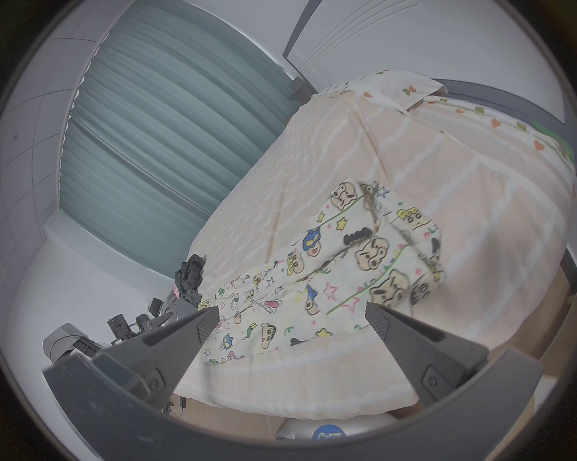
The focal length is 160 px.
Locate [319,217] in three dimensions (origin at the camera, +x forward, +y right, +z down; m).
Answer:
(0.290, 0.059, -0.025)

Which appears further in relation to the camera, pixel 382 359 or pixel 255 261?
pixel 255 261

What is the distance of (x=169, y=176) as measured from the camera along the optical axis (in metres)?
1.395

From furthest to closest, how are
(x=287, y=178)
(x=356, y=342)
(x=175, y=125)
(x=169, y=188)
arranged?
1. (x=169, y=188)
2. (x=175, y=125)
3. (x=287, y=178)
4. (x=356, y=342)

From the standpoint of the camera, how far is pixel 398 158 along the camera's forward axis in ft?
0.741

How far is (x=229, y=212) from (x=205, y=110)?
1.077 m

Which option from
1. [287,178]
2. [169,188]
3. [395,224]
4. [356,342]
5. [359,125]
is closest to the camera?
[356,342]

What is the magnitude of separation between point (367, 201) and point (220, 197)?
1.769m

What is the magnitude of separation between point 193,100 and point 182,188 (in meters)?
0.933

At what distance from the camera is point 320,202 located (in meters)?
0.338

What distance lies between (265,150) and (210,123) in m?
0.612

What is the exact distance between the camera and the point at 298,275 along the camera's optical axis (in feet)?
0.875

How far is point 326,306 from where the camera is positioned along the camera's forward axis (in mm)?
197

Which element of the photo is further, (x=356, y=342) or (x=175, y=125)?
(x=175, y=125)

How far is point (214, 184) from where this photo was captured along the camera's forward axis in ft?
5.233

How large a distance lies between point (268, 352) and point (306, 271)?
0.172m

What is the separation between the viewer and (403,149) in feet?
0.728

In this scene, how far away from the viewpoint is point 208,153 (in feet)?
4.531

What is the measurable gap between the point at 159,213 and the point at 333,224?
2.149 metres

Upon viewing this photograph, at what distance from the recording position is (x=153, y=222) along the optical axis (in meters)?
1.623

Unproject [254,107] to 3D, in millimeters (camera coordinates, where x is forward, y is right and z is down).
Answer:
(1228, -323, -1180)

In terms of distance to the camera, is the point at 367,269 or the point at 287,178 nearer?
the point at 367,269

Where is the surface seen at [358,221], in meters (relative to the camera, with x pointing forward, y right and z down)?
(0.224, 0.107, -0.015)
